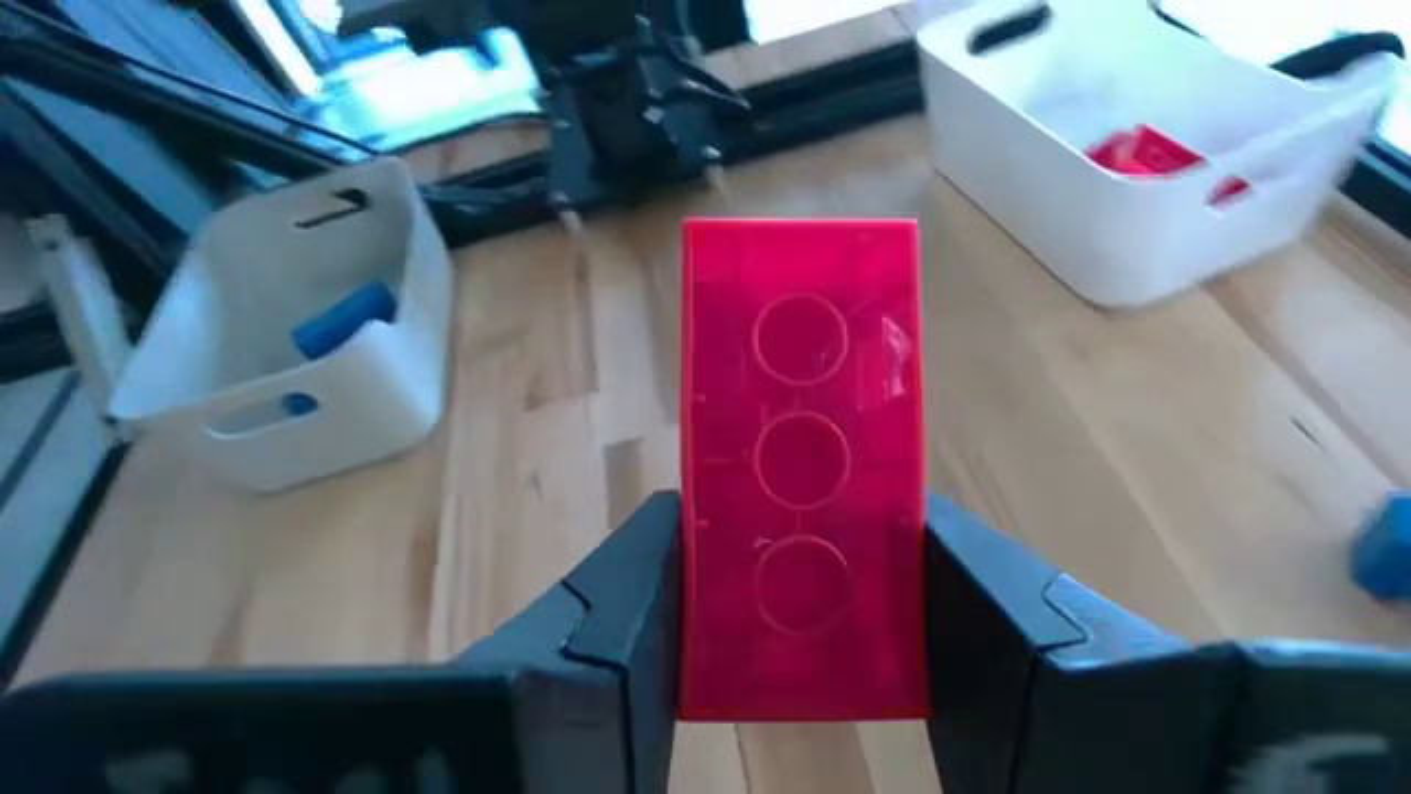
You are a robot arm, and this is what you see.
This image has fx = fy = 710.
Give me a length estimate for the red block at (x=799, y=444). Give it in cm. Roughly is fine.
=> around 6 centimeters
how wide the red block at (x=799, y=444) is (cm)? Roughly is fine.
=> About 3 centimeters, judging by the image.
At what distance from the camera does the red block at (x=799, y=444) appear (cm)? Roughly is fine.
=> It's 9 centimeters away.
